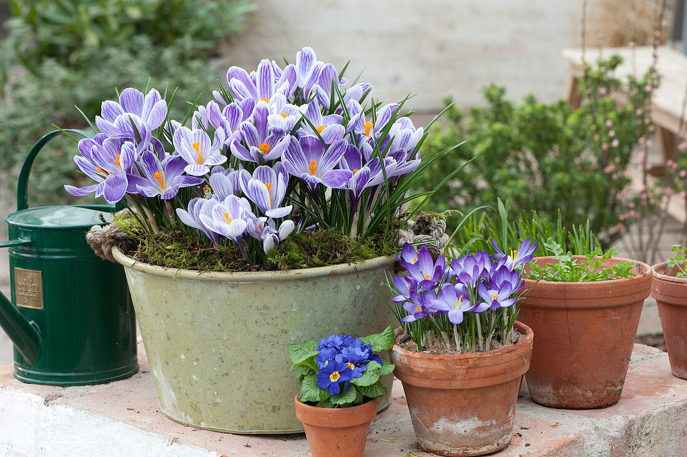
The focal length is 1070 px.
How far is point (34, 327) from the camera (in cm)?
146.4
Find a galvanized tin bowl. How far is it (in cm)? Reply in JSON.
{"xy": [247, 334], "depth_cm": 125.5}
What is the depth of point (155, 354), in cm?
132.9
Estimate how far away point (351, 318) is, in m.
1.288
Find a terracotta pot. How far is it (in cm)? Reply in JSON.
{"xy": [583, 336], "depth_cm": 131.9}
